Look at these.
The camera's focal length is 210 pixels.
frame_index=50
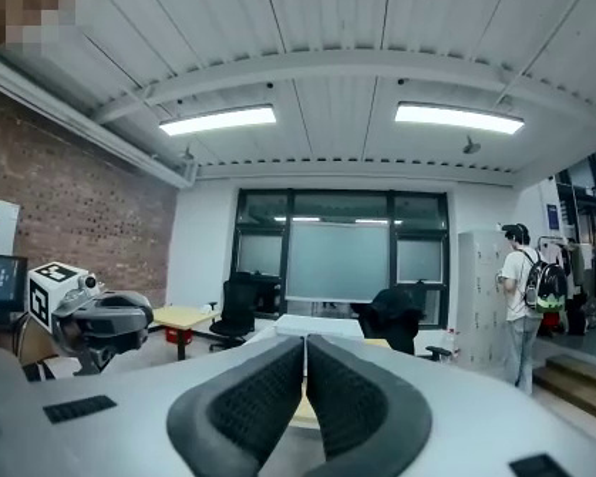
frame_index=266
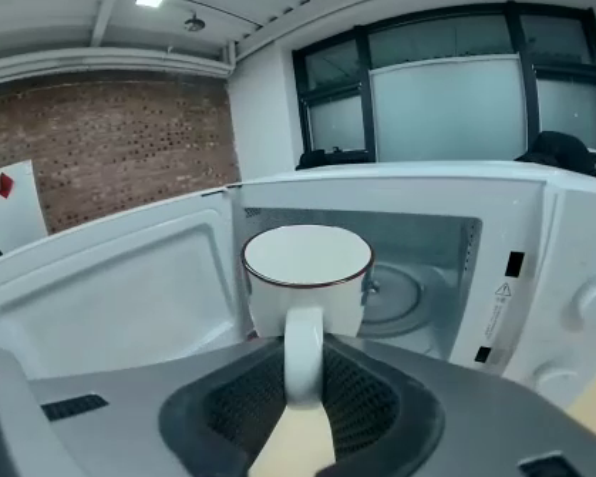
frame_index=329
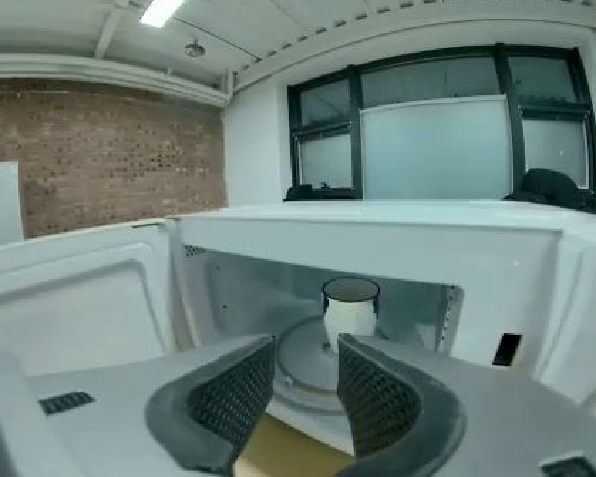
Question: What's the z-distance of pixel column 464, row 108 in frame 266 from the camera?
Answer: roughly 166 centimetres

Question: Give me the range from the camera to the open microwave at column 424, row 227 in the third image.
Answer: roughly 11 centimetres

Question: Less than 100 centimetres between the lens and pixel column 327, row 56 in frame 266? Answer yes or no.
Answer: no

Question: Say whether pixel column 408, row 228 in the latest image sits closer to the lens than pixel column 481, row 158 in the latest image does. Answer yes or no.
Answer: yes

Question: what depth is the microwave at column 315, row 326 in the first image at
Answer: roughly 110 centimetres

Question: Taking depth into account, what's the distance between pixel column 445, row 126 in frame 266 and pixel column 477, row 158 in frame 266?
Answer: roughly 49 centimetres

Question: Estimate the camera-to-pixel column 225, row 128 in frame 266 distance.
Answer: roughly 310 centimetres

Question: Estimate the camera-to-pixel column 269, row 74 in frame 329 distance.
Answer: roughly 251 centimetres

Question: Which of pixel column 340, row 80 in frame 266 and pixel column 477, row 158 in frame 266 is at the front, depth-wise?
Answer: pixel column 477, row 158 in frame 266

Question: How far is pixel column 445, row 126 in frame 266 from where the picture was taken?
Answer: roughly 185 centimetres

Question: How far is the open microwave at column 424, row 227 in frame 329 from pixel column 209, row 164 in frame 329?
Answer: roughly 354 centimetres

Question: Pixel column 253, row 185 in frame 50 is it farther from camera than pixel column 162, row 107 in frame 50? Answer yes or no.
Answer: yes

